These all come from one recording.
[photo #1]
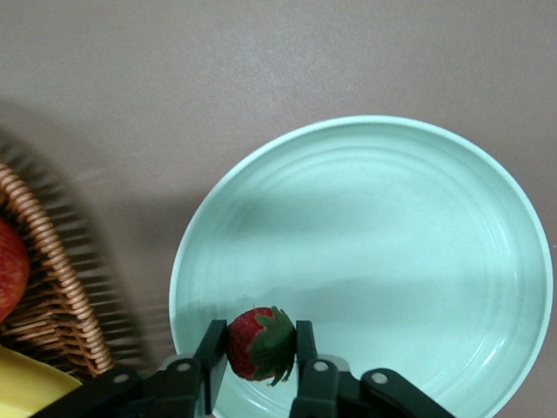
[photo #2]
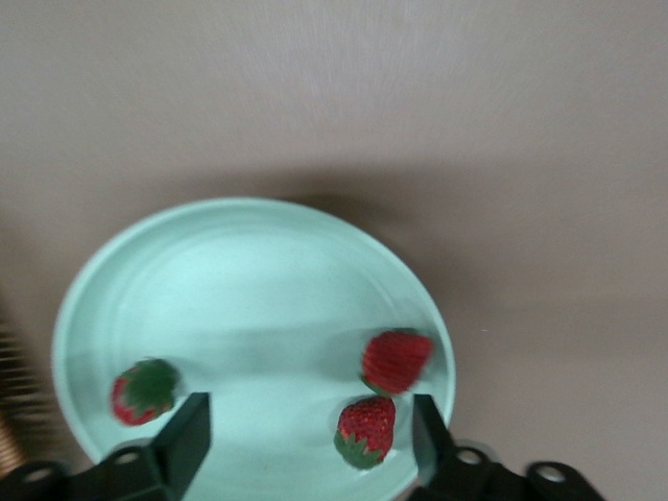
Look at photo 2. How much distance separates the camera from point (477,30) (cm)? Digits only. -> 17.3
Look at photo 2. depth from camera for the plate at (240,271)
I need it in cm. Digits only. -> 20.4
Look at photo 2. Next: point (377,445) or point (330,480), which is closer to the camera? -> point (377,445)
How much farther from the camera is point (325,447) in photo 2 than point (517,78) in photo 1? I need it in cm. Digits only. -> 6.4
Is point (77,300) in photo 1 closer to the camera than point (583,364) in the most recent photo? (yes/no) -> Yes
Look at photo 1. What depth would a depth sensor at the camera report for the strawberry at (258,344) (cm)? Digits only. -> 13.9
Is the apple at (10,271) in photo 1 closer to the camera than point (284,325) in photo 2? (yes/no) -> Yes
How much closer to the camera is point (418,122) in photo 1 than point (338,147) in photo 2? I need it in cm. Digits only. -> 3.4
